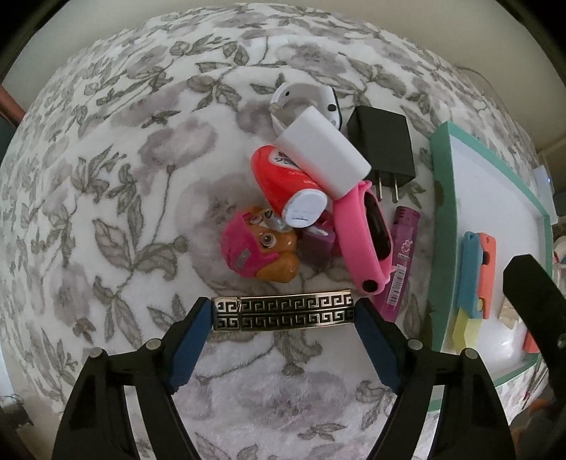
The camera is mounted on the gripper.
<question>What distance separates the surface at (128, 162) from the camera, in centimetres? No need to be exact.</question>
<answer>~14 centimeters</answer>
<question>Which would the camera see as farther away: the surface at (127, 361) or the surface at (185, 234)?</question>
<answer>the surface at (185, 234)</answer>
<question>i need the depth for the surface at (261, 201)
Give it in centimetres. No need to be exact.</question>
<answer>~14 centimeters</answer>
<question>does the camera sit more than 30 centimeters from the surface at (448, 291)
True or false?</question>
<answer>false</answer>
<question>From where this photo was taken, how far away is the surface at (435, 329), in centimetres? No need to be exact.</question>
<answer>~11 centimeters</answer>
<question>More than 6 centimeters between the camera and the surface at (408, 311)? True or false?</question>
<answer>true</answer>
